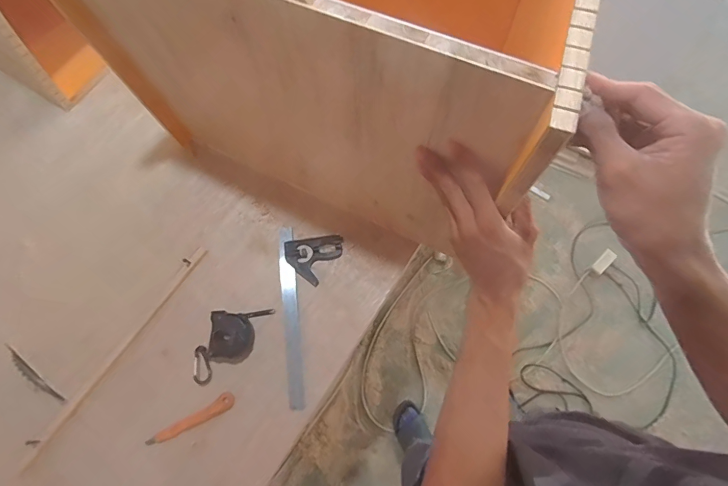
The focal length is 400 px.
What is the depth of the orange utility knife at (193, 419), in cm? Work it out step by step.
Edge pixels: (148, 446), (233, 395)
Physical size parallel to the image plane ≈ 15.8 cm
Size in pixels = √((233 - 148)² + (446 - 395)²) = 99 px
Distance = focal length · physical size / size in pixels = 400 · 15.8 / 99 = 63.8 cm
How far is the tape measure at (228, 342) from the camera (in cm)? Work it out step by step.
Edge pixels: (194, 382), (273, 309)
Physical size parallel to the image plane ≈ 17.8 cm
Size in pixels = √((273 - 194)² + (382 - 309)²) = 108 px
Distance = focal length · physical size / size in pixels = 400 · 17.8 / 108 = 65.9 cm
